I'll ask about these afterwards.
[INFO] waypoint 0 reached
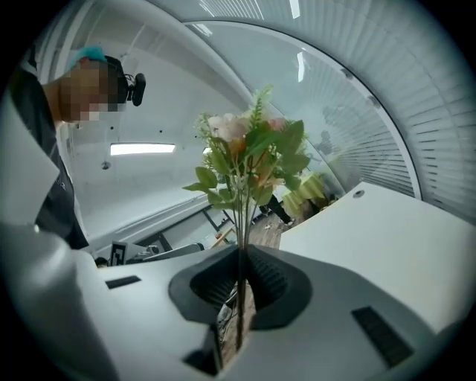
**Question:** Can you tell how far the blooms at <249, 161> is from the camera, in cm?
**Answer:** 11 centimeters.

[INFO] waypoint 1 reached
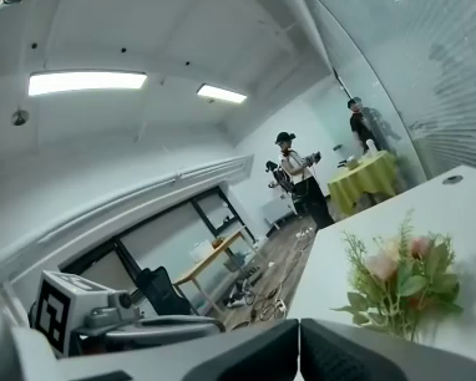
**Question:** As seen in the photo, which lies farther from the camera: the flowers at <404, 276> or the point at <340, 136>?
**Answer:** The point at <340, 136>.

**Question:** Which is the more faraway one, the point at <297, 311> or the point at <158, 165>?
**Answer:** The point at <158, 165>.

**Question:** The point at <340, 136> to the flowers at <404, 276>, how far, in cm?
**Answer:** 389 centimeters.

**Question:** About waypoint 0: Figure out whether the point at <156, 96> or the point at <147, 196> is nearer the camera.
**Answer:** The point at <156, 96>.

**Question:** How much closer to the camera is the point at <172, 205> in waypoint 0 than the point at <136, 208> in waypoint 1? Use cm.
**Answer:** 35 centimeters.

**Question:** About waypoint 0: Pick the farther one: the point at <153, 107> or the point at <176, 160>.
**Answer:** The point at <176, 160>.

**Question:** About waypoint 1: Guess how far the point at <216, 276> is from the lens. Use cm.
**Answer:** 301 centimeters.

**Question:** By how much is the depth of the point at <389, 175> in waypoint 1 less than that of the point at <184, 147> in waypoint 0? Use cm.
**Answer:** 130 centimeters.

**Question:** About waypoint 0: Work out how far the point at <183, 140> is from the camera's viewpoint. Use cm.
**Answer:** 257 centimeters.

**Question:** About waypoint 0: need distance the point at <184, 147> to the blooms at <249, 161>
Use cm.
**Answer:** 324 centimeters.

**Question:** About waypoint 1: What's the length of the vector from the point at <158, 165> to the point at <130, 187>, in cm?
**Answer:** 85 centimeters.

